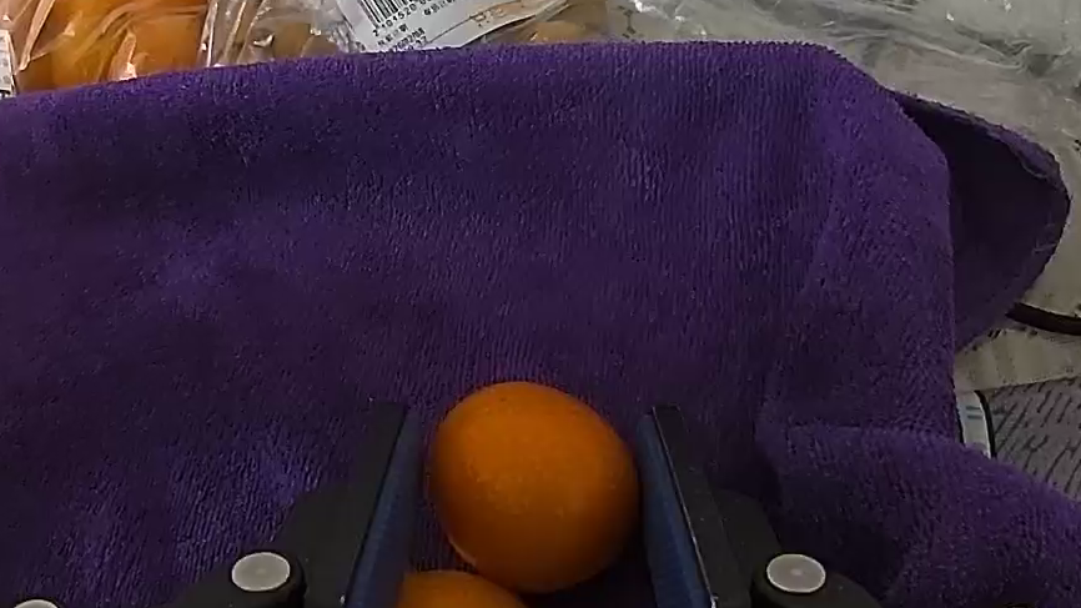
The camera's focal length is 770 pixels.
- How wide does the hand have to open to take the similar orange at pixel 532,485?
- 3.0cm, roughly.
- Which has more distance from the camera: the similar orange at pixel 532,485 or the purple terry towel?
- Farther: the purple terry towel
